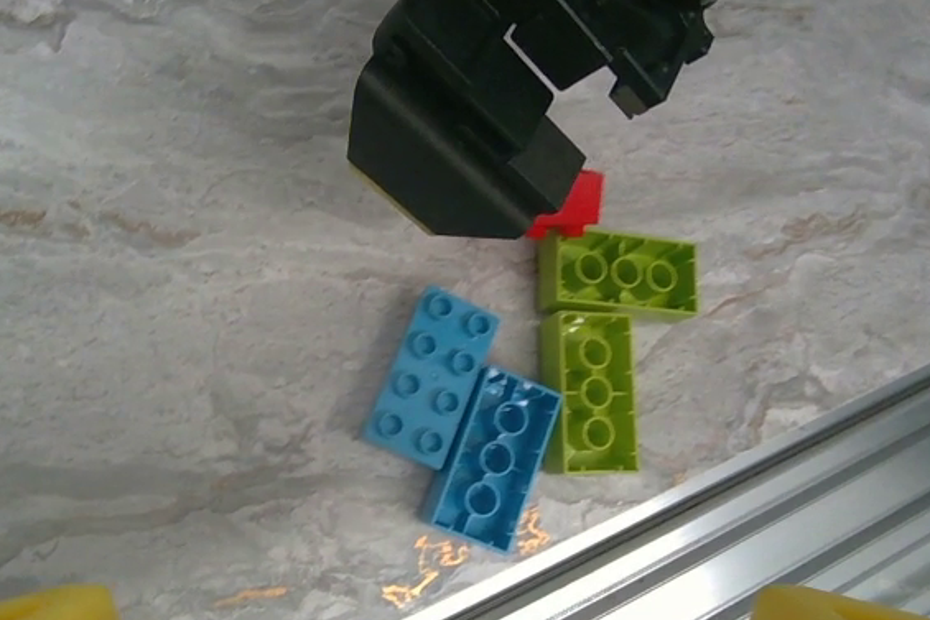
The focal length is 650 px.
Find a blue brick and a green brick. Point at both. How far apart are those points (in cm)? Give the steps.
Blue brick: at (478, 494), depth: about 24.3 cm
Green brick: at (585, 346), depth: about 26.1 cm
Offset in the image plane: about 7.2 cm
Depth offset = 26.1 - 24.3 = 1.8 cm
Total distance = sqrt(offset in the image plane^2 + depth offset^2) = sqrt(7.2^2 + 1.8^2) = 7.4 cm
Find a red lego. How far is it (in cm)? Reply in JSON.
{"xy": [581, 212], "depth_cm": 24.4}
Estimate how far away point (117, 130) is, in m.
0.25
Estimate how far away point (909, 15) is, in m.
0.35
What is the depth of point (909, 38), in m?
0.35
